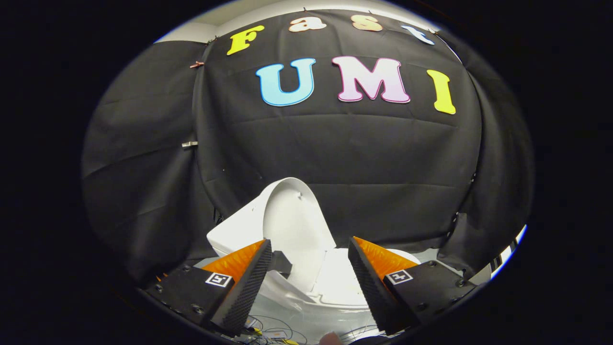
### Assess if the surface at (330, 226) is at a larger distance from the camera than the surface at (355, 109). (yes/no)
yes

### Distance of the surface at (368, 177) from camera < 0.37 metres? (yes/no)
no

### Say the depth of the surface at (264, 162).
0.876 metres

